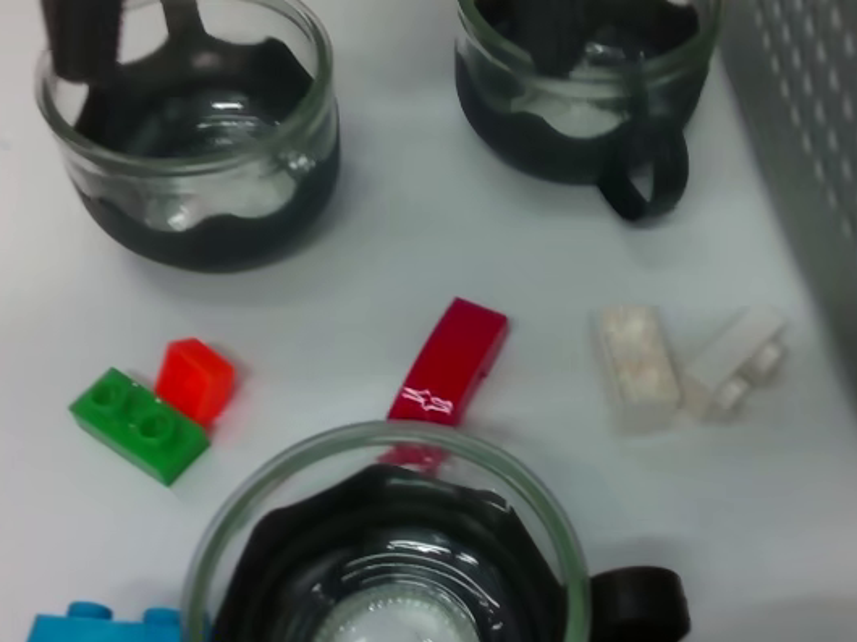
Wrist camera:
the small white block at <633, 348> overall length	35 mm.
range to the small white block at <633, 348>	258 mm.
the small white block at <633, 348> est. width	16 mm.
